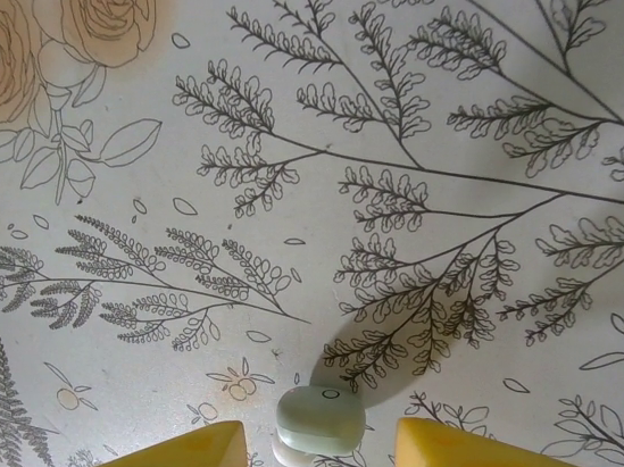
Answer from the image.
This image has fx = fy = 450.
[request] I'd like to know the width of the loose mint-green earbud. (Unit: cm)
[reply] approximately 2.1 centimetres
